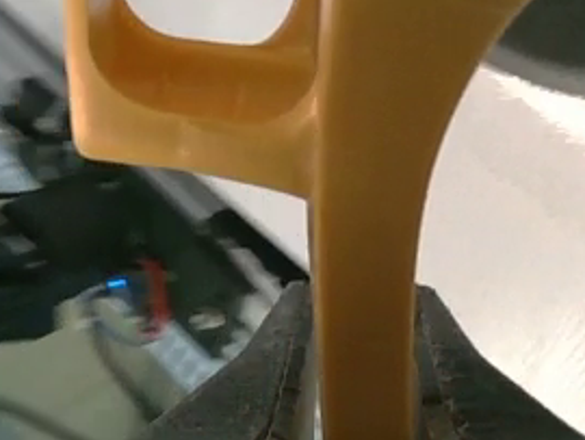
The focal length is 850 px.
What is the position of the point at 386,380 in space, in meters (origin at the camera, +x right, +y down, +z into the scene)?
(0.010, 0.017, 0.092)

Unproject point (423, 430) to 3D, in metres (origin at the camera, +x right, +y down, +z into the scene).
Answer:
(0.014, 0.022, 0.088)

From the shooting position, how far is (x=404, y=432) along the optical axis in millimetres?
93

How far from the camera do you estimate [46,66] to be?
517mm

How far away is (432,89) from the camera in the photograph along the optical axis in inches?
2.99

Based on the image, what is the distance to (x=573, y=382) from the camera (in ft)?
1.106

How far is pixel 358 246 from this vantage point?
8.7 cm

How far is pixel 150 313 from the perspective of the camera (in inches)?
20.35

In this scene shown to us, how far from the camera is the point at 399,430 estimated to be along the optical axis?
0.306 feet

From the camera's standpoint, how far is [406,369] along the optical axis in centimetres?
9.2

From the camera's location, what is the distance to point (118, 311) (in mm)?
544

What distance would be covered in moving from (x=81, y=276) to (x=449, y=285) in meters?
0.207

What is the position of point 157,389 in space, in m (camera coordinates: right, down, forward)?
(-0.089, 0.112, 0.578)
